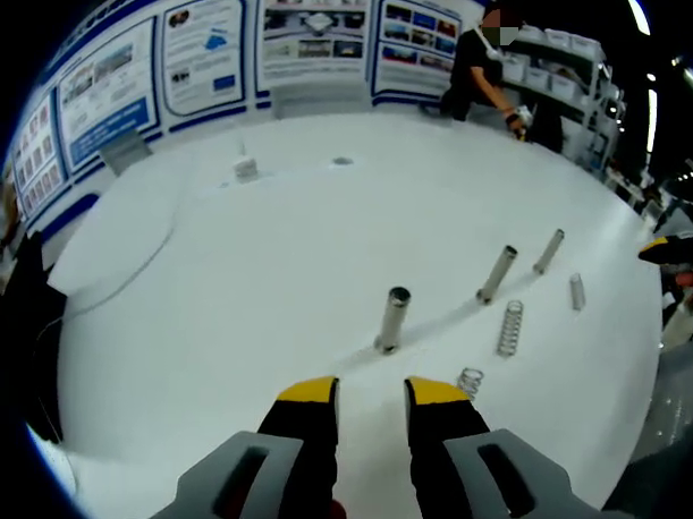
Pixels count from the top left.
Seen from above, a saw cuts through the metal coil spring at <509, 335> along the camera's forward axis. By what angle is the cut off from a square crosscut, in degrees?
56
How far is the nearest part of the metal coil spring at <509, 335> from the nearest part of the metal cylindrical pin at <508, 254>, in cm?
1.6
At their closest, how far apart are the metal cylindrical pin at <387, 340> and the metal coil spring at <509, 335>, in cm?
8.0
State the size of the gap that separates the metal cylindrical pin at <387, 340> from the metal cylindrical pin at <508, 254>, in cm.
8.8
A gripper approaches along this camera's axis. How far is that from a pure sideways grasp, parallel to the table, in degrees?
43
